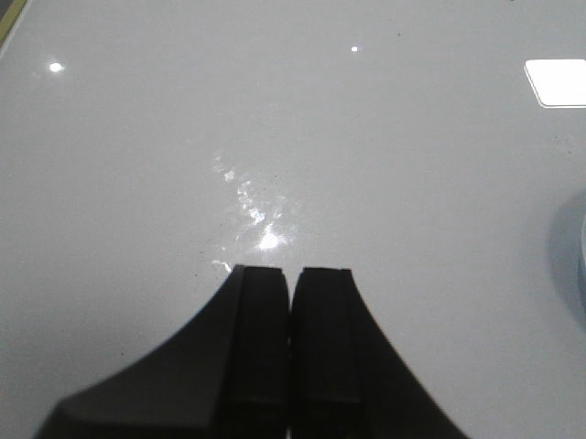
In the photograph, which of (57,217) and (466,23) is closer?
(57,217)

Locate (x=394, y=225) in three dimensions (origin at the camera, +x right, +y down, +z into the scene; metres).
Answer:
(0.086, 0.022, 0.384)

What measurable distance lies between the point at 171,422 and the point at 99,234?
357 mm

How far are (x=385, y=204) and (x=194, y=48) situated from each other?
304mm

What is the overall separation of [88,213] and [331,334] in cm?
36.2

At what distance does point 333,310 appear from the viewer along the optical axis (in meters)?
0.10

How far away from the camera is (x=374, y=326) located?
0.09m

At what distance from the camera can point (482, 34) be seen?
542mm

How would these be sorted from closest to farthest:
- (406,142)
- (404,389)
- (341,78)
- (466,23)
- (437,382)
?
1. (404,389)
2. (437,382)
3. (406,142)
4. (341,78)
5. (466,23)

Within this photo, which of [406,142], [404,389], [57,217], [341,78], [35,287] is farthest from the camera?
[341,78]

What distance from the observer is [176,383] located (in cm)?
7.0

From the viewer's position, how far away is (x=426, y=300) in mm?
344

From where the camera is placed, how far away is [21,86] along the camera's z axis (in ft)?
1.65

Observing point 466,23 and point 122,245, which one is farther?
point 466,23

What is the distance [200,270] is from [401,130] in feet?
0.79

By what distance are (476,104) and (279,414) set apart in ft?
1.51

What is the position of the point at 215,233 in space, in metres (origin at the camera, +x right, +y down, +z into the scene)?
(-0.067, 0.029, 0.383)

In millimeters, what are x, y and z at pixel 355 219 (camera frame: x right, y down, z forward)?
(54, 17, 388)

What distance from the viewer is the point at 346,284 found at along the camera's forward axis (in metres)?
0.11

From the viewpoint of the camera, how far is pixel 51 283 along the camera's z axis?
1.178 ft

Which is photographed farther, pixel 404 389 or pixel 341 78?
pixel 341 78

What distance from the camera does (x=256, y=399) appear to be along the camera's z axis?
0.239ft

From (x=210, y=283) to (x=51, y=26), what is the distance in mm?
428
